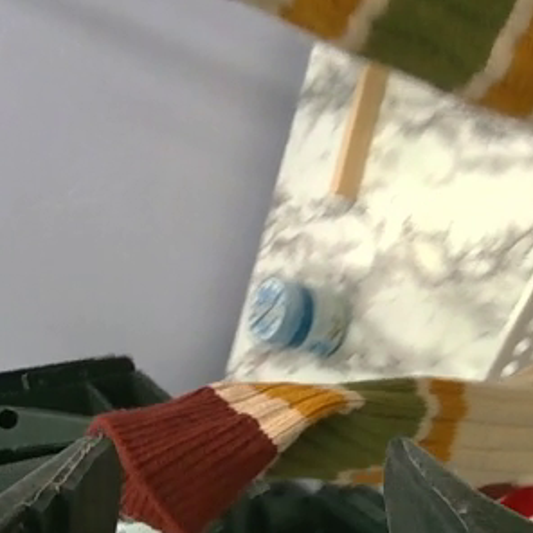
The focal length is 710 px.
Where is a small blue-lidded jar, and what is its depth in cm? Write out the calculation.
Pixel: (292, 314)
Endpoints: (251, 305), (347, 329)
Size in pixels = sqrt((347 - 251)**2 + (329 - 305)**2) = 99 px
True size ~ 9.2 cm
Distance = focal length * true size / size in pixels = 710 * 9.2 / 99 = 66.0 cm
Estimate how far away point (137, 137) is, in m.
0.775
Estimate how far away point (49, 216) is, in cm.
75.0
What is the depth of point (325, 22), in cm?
16.7
